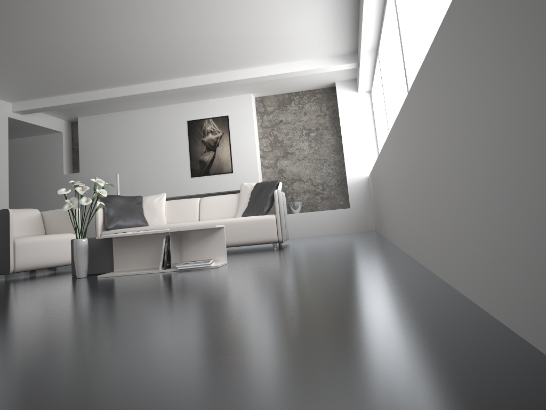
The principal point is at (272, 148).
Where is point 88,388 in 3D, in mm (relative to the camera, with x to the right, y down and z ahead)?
(-390, 507, 994)

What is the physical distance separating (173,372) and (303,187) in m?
7.02

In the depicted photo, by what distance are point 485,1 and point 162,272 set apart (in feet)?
10.3

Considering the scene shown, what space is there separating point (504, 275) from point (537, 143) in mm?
433

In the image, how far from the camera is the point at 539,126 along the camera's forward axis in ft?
2.73

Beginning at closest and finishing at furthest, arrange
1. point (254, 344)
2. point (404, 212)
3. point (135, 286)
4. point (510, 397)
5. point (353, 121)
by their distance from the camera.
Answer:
point (510, 397), point (254, 344), point (135, 286), point (404, 212), point (353, 121)

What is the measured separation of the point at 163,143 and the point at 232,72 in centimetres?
221

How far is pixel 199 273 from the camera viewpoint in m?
3.27

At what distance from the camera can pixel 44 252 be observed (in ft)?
15.2

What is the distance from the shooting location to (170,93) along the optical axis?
713 centimetres

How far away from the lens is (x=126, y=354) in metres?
1.24

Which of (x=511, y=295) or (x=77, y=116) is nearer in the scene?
(x=511, y=295)

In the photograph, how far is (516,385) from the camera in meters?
0.79

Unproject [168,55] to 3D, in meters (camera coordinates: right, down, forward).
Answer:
(-1.33, -1.18, 5.98)

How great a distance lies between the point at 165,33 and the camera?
5.31 metres

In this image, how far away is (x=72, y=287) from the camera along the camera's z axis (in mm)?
3116

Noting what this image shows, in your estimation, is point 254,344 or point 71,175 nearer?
point 254,344

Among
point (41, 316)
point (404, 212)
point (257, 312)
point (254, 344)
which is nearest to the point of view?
point (254, 344)

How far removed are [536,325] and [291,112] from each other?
24.1 ft

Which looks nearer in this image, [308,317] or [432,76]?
[308,317]

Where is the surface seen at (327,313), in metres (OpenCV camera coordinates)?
(0.18, 0.53, 1.52)

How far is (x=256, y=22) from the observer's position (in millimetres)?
5229

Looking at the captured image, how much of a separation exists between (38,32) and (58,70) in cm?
120
